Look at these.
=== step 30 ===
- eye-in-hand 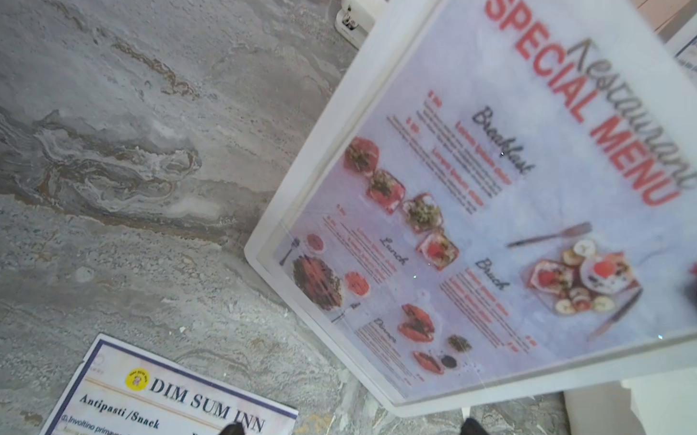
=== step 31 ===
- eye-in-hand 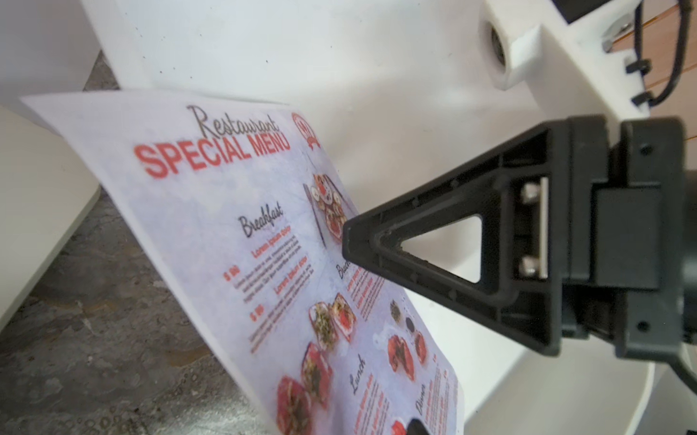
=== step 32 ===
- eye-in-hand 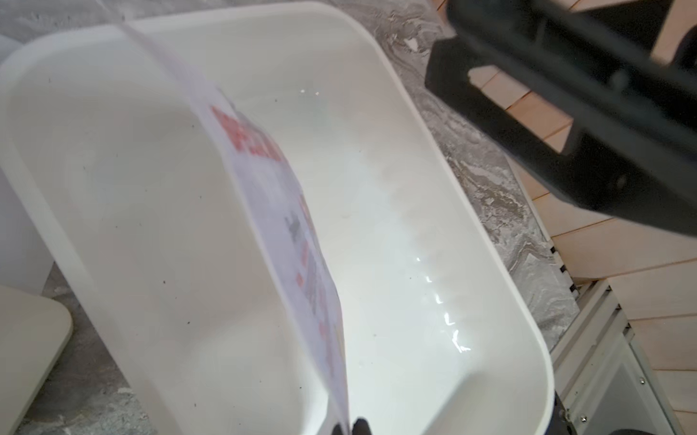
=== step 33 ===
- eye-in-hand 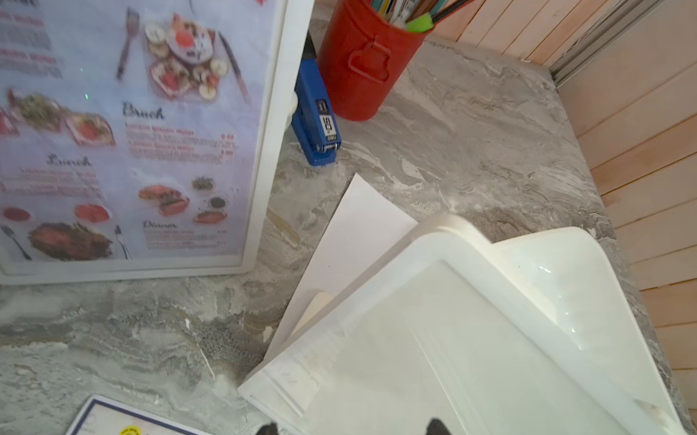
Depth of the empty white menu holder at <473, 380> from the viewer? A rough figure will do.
13 cm

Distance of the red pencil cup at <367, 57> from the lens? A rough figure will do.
32 cm

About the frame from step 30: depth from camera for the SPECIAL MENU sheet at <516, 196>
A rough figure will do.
12 cm

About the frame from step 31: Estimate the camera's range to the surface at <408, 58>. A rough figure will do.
24 cm

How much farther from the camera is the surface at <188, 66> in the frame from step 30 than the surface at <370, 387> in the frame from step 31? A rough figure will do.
16 cm

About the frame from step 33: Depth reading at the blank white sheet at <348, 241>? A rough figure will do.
33 cm

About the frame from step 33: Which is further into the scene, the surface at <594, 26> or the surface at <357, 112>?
the surface at <594, 26>

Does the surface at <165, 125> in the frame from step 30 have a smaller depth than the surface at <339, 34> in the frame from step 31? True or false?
false

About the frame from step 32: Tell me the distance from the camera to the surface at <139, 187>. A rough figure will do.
22 cm

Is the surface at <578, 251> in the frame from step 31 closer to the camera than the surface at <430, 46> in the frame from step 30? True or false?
true

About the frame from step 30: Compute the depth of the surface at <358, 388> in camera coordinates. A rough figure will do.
24 cm

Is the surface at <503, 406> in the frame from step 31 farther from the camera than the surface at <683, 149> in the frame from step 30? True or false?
true

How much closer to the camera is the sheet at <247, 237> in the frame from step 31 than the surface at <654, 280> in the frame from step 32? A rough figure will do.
30 cm

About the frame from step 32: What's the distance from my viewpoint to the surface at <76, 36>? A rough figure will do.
16 cm

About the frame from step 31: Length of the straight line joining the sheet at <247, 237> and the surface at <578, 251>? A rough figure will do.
10 cm

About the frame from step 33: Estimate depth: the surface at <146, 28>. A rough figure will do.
13 cm

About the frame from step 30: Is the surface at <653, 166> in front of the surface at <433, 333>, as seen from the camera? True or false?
true

